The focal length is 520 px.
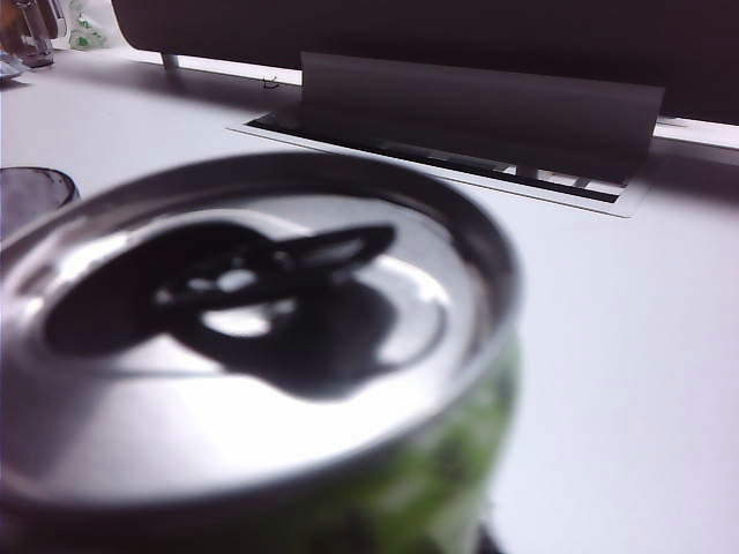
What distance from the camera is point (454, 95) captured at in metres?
0.479

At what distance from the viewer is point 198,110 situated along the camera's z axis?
1.997ft

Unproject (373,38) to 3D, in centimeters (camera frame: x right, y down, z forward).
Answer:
(-0.3, -24.2, 53.9)

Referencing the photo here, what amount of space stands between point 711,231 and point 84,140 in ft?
1.836

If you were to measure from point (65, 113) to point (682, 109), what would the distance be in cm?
64.7

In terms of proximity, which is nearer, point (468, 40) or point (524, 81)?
point (524, 81)

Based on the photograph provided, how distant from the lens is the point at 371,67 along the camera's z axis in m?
0.520

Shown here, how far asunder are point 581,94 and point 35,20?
2.976ft

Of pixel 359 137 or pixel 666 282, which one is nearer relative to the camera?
pixel 666 282

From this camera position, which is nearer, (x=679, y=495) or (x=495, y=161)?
(x=679, y=495)

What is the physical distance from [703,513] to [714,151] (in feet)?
1.128

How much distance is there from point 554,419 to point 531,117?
309 mm

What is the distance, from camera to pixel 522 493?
18.5 centimetres

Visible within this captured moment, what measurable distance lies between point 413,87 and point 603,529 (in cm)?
42.1

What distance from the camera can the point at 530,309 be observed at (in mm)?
271

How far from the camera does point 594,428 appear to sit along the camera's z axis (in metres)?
0.206

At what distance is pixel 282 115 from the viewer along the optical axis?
1.864 ft

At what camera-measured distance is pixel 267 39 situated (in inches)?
24.74

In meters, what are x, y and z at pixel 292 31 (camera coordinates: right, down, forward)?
(-0.095, -0.277, 0.599)

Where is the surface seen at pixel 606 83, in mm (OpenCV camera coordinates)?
(177, -147, 405)

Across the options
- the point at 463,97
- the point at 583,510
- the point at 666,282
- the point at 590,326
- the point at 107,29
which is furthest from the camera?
the point at 107,29

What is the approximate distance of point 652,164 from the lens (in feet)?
1.336

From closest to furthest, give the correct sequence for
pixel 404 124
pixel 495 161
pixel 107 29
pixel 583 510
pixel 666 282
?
pixel 583 510
pixel 666 282
pixel 495 161
pixel 404 124
pixel 107 29
